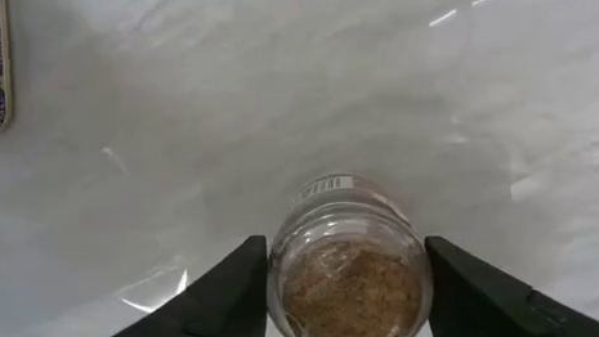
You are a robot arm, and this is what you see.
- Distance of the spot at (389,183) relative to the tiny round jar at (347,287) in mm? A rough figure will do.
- About 65mm, straight-line.
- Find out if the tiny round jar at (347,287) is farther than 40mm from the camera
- Yes
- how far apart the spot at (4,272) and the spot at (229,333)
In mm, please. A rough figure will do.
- About 145mm apart.
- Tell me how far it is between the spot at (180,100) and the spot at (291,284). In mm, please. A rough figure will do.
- ~87mm
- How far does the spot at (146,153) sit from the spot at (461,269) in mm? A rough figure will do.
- Around 116mm.
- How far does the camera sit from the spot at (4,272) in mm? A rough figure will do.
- Estimated at 166mm.
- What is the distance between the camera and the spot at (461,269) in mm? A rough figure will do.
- It's about 83mm away.
